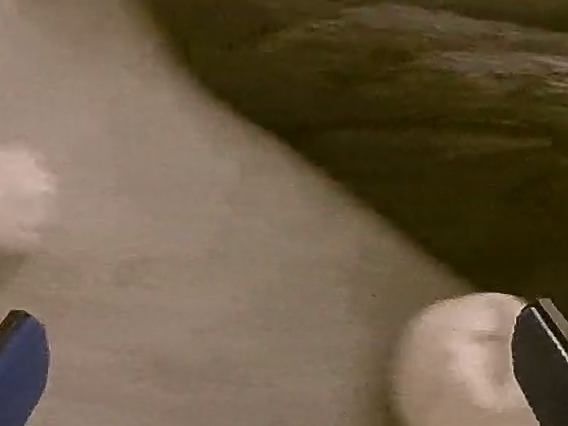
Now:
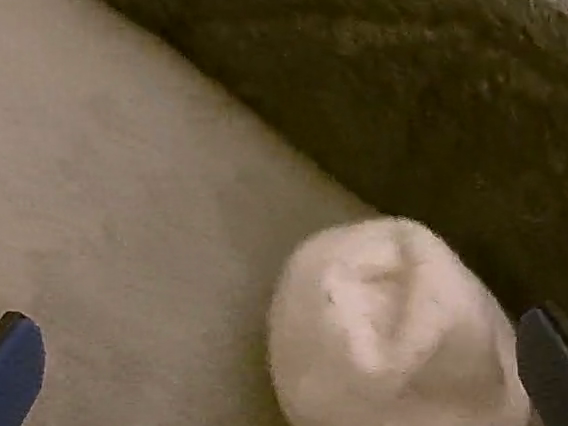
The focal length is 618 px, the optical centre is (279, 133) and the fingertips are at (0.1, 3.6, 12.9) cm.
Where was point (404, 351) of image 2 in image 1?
[507, 391]
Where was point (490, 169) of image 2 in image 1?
[559, 250]
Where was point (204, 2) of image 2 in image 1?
[324, 113]
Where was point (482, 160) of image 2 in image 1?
[552, 243]
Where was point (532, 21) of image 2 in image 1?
out of view
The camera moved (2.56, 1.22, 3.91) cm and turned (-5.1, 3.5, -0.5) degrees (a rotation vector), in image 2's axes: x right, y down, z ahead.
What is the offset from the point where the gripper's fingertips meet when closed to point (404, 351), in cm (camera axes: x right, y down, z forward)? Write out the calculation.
Same point in image 1: (507, 391)
Lens distortion: too large to triangulate
Depth by eye: about 10.7 cm
Right of the camera: about 2.3 cm
Down from the camera: about 4.0 cm
From the fingertips = (right, down, depth) - fingertips = (2.3, 4.0, 10.7) - (0.1, 3.6, 12.9) = (2.2, 0.4, -2.2) cm
Between the fingers? maybe
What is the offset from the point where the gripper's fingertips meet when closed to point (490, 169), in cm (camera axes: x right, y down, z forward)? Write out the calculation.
Same point in image 1: (559, 250)
Lens distortion: too large to triangulate
Depth by eye: about 14.3 cm
Right of the camera: about 5.1 cm
Down from the camera: about 0.9 cm
From the fingertips = (right, down, depth) - fingertips = (5.1, 0.9, 14.3) - (0.1, 3.6, 12.9) = (5.0, -2.7, 1.4) cm
Between the fingers? no
